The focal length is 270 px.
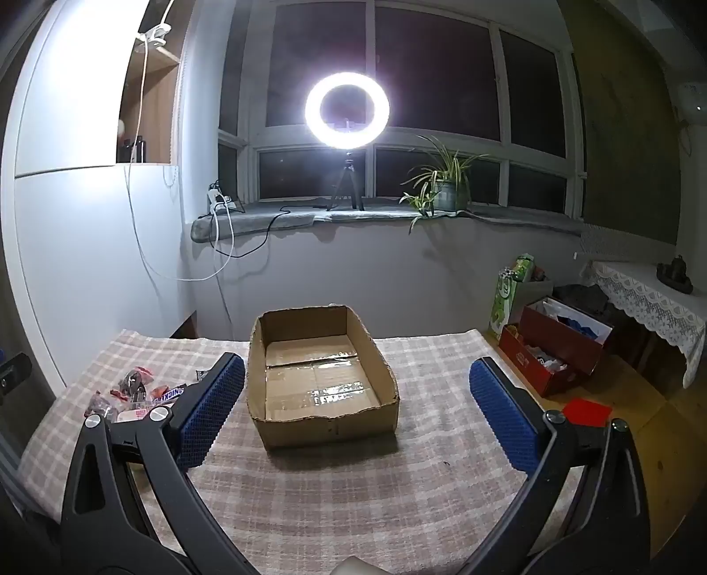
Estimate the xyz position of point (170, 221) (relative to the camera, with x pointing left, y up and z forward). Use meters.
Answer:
(0.571, 0.177, 0.692)

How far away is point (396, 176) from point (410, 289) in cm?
86.6

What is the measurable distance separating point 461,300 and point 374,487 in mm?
790

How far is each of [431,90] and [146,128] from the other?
1.50 meters

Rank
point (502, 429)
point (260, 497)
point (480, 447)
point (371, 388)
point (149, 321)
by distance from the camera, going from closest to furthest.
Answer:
point (502, 429) → point (260, 497) → point (480, 447) → point (371, 388) → point (149, 321)

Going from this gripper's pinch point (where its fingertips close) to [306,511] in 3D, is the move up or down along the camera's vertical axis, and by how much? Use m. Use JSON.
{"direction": "down", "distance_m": 0.184}

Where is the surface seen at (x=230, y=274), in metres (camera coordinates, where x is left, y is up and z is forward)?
(0.407, 0.014, 0.830)

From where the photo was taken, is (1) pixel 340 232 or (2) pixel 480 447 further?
(1) pixel 340 232

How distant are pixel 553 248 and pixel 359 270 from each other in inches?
30.30

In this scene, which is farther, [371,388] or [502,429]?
[371,388]

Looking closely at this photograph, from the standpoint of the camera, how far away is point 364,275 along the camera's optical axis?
85.4 centimetres

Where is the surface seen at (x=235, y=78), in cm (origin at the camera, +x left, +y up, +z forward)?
(67.3, 112.5, 111.5)

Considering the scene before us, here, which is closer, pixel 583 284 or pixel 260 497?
pixel 260 497

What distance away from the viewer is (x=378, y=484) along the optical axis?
0.715 ft

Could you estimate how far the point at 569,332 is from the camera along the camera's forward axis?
22.76 inches

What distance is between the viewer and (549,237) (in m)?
0.84

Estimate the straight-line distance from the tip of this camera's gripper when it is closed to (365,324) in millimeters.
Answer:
788

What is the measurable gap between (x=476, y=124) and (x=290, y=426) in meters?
1.80

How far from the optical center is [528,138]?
138.5 centimetres

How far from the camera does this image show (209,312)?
86.8 cm

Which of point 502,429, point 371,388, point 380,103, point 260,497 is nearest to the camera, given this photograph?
point 502,429

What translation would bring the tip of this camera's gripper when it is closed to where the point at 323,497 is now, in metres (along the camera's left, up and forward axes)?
(0.032, -0.177, 0.073)

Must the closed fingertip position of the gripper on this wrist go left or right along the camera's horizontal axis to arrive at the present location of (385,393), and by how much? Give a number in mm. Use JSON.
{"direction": "right", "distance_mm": 37}

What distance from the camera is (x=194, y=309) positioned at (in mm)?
852

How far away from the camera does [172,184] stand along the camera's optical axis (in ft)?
2.22

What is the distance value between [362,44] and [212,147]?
1098mm

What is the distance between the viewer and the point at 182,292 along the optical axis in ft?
2.54
